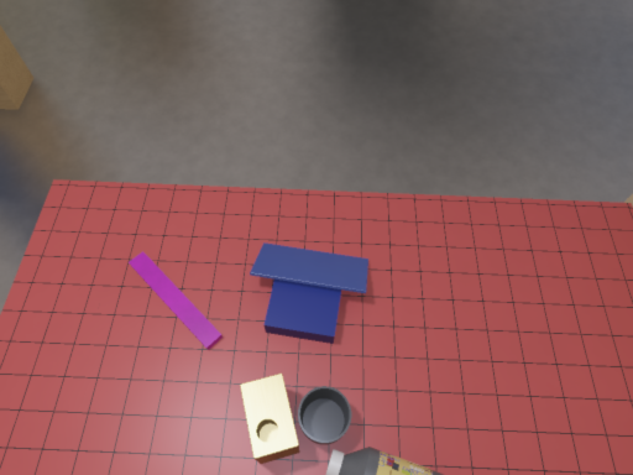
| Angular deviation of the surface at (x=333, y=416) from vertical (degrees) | 90 |
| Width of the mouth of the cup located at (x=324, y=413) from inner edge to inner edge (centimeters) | 5.7 |
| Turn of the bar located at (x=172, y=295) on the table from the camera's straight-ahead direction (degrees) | 47 |
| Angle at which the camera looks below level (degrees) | 60 |
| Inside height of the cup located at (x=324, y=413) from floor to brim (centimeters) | 4.6 |
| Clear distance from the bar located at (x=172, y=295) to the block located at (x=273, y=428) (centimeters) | 8.4 |
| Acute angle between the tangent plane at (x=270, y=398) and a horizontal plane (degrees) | 0 |
